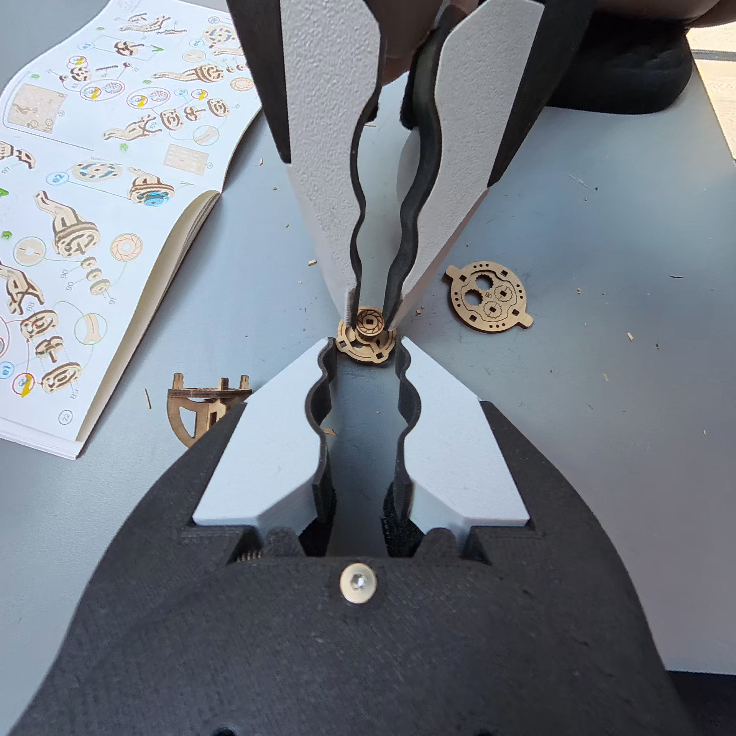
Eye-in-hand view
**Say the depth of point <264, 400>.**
9.5 cm

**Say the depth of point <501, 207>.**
18.7 cm

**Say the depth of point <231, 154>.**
18.0 cm

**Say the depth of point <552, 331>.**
16.5 cm

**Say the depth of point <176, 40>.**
21.2 cm

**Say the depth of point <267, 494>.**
6.8 cm

